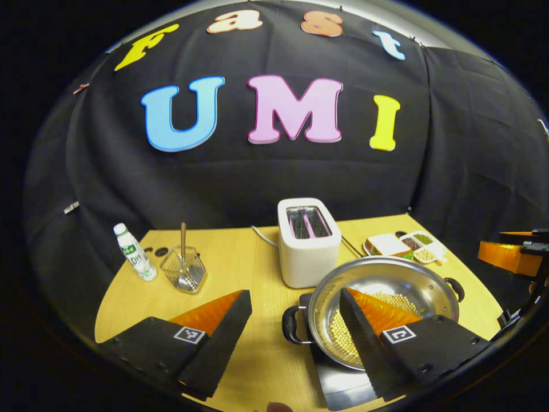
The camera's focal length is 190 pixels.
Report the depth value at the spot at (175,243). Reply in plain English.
Relative to the camera, the spot at (175,243) sits at a depth of 50.5 cm.
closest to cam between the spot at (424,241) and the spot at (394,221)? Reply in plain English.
Comparing the spot at (424,241) and the spot at (394,221), the smaller distance from the camera belongs to the spot at (424,241).
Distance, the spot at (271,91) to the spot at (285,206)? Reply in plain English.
The straight-line distance between the spot at (271,91) and the spot at (285,206) is 39.4 cm.
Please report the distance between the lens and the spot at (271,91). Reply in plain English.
The camera is separated from the spot at (271,91) by 44.6 cm.
